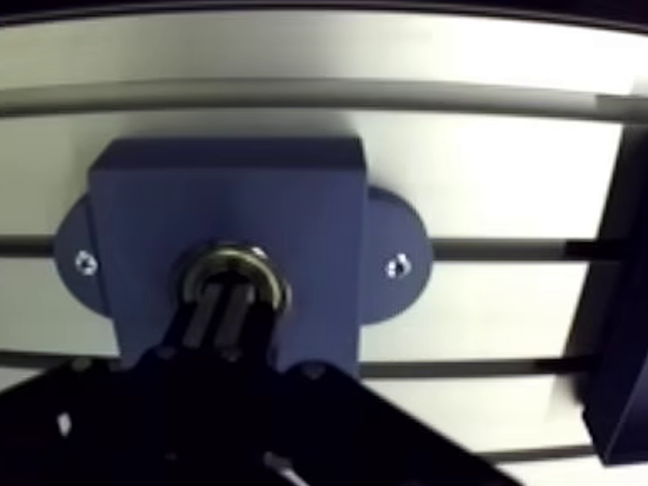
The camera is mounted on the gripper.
Operator: How far is pixel 640,256 from where the picture was taken, in centimetres? Leave out the unit.
Robot: 19.3
Operator: What is the depth value of pixel 32,72, in centimetres? Leave out the unit.
Robot: 17.2
Operator: For pixel 458,112 and pixel 101,333, whose distance to the camera is larger?
Robot: pixel 101,333
Operator: Am I right that pixel 201,171 is closer to the camera than pixel 403,253, or not?
Robot: Yes
Operator: is pixel 481,116 closer than 8 centimetres to the camera
Robot: No
Operator: Estimate the real-world distance between pixel 481,116 and pixel 201,171. [centimetres] Leave out the unit.
Robot: 8.2
